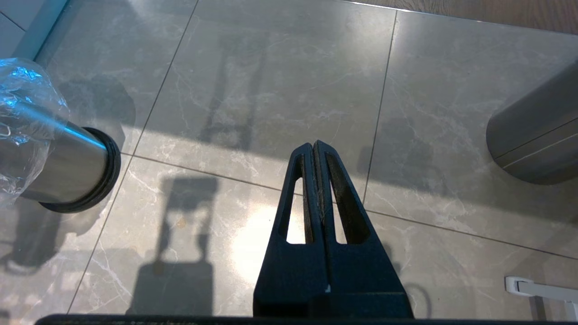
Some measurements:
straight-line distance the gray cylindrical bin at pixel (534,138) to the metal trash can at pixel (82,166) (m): 0.96
